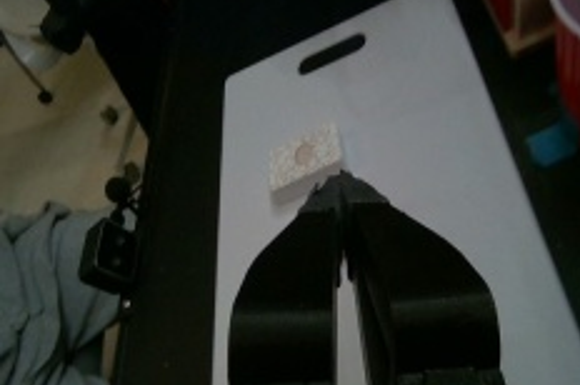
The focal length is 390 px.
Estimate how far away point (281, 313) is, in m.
0.072
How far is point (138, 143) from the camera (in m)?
1.720
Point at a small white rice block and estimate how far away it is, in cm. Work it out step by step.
Position in the image: (296, 166)
Opposite edges: (271, 181), (338, 147)
Apparent size = sqrt((338 - 271)**2 + (181 - 147)**2) = 75 px
Real size ~ 7.1 cm
Distance from the camera = focal length * real size / apparent size = 390 * 7.1 / 75 = 36.9 cm
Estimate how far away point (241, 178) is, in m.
0.426
